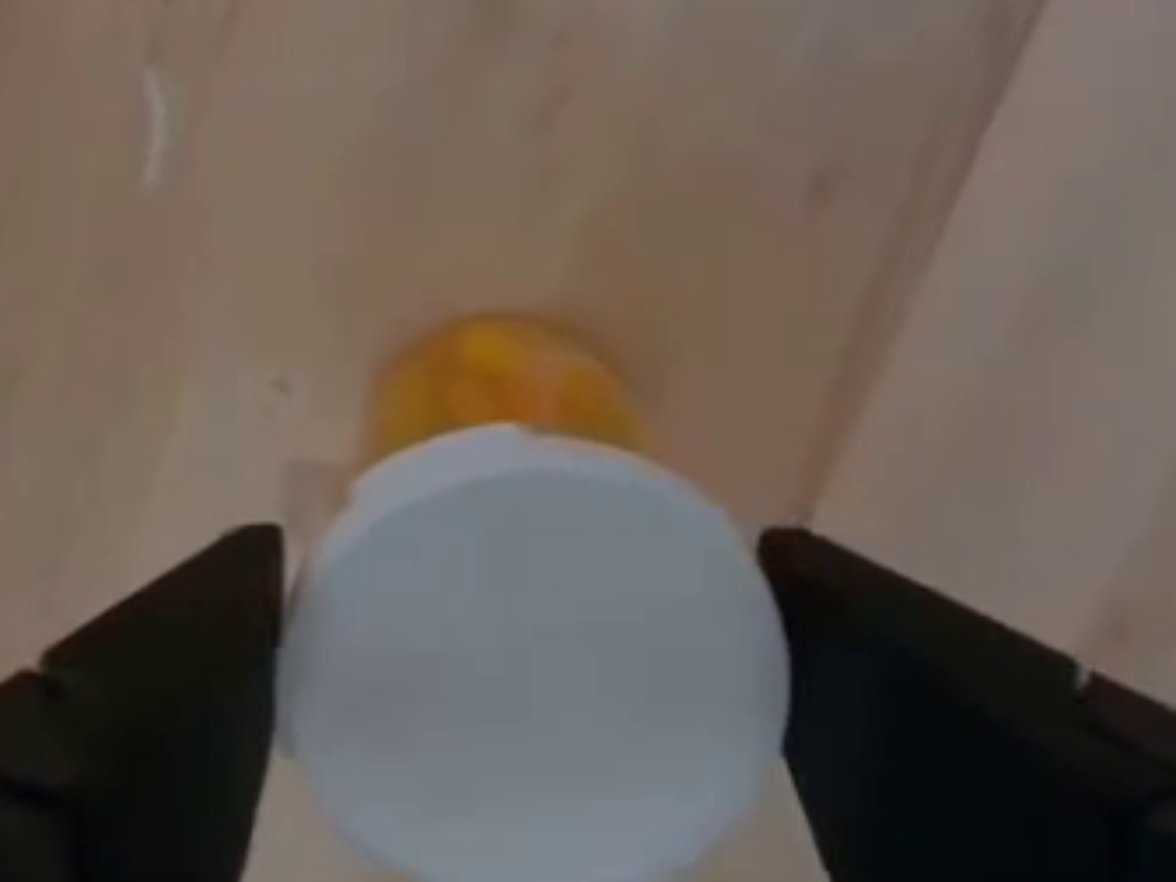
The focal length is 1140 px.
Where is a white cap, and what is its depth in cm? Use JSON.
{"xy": [533, 656], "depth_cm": 9.1}
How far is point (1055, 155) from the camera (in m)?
0.149
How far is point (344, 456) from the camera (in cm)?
16.2
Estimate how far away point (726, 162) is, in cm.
15.0
